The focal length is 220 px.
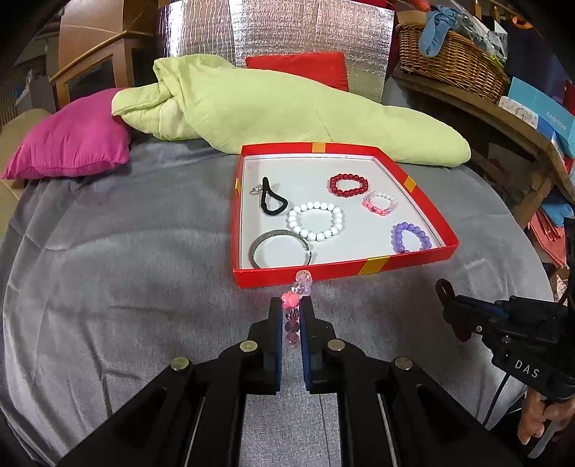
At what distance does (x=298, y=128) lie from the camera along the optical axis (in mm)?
379

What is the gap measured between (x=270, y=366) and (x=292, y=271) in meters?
0.12

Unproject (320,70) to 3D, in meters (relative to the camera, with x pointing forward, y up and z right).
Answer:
(0.673, 0.708, 0.131)

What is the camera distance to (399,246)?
9.31 inches

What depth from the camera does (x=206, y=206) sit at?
0.950ft

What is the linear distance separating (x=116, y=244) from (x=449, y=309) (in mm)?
382

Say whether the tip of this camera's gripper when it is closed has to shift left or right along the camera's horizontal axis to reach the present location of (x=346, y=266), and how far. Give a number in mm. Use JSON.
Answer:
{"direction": "right", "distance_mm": 55}

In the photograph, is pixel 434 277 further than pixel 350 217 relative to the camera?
No

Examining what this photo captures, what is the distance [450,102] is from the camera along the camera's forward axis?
49.0 cm

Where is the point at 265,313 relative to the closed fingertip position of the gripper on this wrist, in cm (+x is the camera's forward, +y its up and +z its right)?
(6.0, -2.5, -2.0)

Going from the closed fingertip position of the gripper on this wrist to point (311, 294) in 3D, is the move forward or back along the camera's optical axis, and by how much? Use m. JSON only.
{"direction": "forward", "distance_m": 0.073}

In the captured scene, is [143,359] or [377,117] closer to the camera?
[143,359]

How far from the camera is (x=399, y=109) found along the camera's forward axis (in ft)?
1.47

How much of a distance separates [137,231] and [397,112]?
0.59 metres

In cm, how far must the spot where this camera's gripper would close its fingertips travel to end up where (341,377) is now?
6.8

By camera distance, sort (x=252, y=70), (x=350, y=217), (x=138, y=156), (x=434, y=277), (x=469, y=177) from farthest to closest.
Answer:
1. (x=469, y=177)
2. (x=138, y=156)
3. (x=252, y=70)
4. (x=350, y=217)
5. (x=434, y=277)

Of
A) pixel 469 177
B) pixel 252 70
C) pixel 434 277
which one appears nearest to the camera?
pixel 434 277

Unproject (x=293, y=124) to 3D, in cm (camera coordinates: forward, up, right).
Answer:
(37.3, 23.2, 1.2)

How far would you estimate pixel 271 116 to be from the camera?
0.36 m

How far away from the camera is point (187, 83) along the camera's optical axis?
0.31 metres

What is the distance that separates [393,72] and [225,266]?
1.13 meters

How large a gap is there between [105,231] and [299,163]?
34.0 cm

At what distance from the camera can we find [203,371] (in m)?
0.07

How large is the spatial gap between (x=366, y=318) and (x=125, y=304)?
0.800 ft

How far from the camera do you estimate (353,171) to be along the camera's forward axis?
1.167 feet

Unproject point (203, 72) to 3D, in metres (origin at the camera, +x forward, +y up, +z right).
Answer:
(0.332, 0.369, -0.178)

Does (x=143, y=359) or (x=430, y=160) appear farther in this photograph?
(x=430, y=160)
